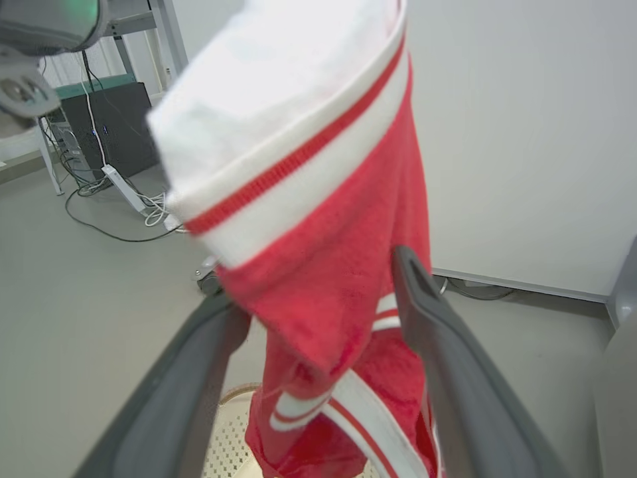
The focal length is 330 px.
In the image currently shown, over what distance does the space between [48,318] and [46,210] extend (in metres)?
0.955

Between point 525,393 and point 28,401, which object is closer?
point 525,393

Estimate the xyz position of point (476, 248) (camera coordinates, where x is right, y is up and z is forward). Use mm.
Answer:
(343, -21, 694)

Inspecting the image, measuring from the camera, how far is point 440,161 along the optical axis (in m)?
0.627

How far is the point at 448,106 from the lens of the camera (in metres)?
0.569

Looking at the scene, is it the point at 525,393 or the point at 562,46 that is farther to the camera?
the point at 525,393

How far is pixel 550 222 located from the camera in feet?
1.969

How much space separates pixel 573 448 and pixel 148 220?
1.446 metres

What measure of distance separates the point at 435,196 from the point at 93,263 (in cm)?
110.9

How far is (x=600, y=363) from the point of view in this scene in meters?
0.431

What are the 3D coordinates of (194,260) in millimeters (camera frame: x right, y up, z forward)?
(-400, -69, 1049)

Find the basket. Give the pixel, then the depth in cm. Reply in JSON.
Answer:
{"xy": [232, 425], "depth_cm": 47.1}

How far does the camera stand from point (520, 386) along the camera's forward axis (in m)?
0.573

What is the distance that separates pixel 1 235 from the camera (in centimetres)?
139.8

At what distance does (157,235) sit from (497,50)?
117.8 cm

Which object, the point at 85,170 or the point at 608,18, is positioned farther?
the point at 85,170

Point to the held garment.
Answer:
(332, 199)

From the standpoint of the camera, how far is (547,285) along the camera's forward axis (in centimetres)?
66.8

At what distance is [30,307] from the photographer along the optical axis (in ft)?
3.116
